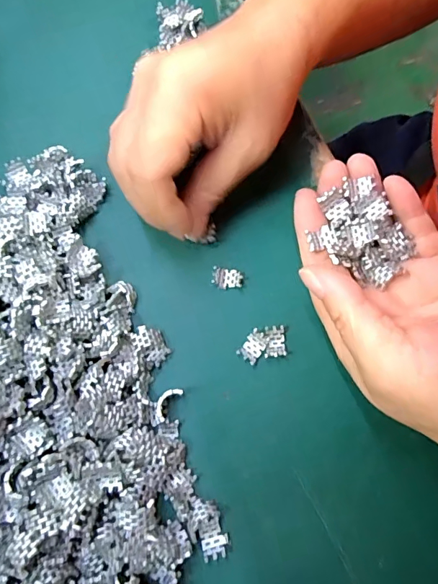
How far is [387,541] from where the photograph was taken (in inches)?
7.93

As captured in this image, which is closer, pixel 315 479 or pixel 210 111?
pixel 210 111

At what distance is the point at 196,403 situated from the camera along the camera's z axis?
22.3 centimetres

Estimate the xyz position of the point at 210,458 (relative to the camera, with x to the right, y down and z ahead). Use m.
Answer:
(-0.004, 0.079, 0.214)

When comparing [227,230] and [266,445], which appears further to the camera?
[227,230]

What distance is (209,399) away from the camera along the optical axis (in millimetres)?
223

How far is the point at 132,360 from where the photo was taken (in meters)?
0.22

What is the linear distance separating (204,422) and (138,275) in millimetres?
87

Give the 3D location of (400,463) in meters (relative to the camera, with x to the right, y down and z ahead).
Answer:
(0.085, 0.081, 0.209)

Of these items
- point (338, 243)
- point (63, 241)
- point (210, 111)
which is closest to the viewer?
point (210, 111)

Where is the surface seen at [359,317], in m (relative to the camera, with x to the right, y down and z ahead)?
(0.057, 0.010, 0.179)

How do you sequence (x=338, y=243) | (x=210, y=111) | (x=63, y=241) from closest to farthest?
(x=210, y=111)
(x=338, y=243)
(x=63, y=241)

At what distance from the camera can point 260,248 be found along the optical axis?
0.812 ft

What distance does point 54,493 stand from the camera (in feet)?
0.63

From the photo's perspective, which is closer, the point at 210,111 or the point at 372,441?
the point at 210,111

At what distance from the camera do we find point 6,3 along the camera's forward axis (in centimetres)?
32.6

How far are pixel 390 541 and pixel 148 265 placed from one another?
179 mm

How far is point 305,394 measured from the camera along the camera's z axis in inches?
8.79

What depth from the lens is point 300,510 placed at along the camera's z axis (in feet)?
0.68

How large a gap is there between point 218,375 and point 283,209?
10.2 cm

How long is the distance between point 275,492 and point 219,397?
0.05m

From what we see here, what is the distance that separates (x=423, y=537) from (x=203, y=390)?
0.12m

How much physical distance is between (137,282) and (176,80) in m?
0.11
